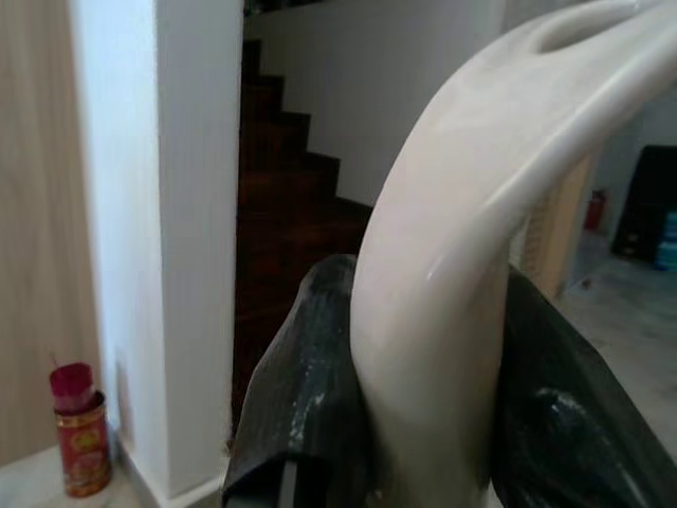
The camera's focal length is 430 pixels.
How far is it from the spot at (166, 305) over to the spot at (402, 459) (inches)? 31.5 inches or so.
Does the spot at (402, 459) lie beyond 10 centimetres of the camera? nope
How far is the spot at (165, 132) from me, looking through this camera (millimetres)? Close to 711 millimetres.
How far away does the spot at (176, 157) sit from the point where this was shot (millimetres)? That's 732 millimetres.
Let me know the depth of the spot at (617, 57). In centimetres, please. I'd say 6.6 centimetres.
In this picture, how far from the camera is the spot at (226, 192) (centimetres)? 80.9 centimetres.
